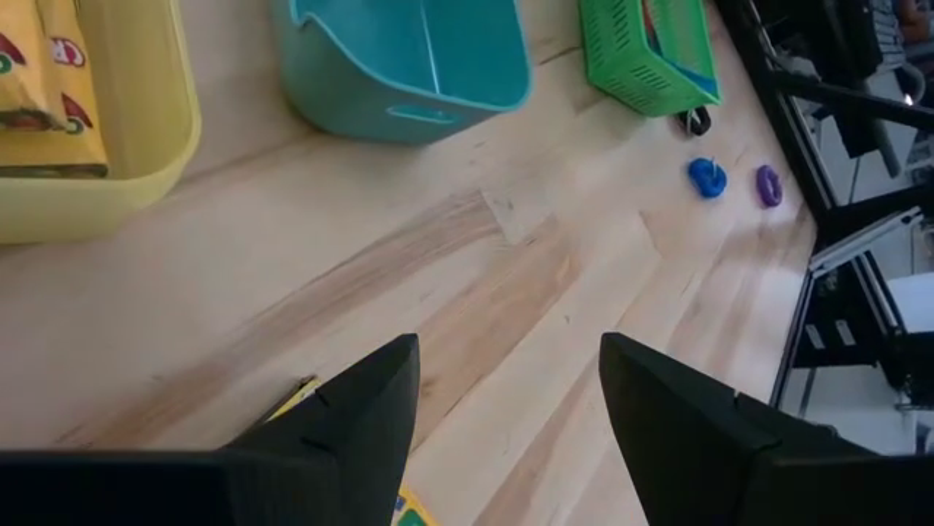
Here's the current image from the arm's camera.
Query: Where, left or right, would the yellow bin @ (x=143, y=135) be in a left-right mirrored copy of the picture?
Result: right
Query: If only the right half of the picture were blacked out, would the yellow bin @ (x=143, y=135) be mostly blacked out too?
Result: no
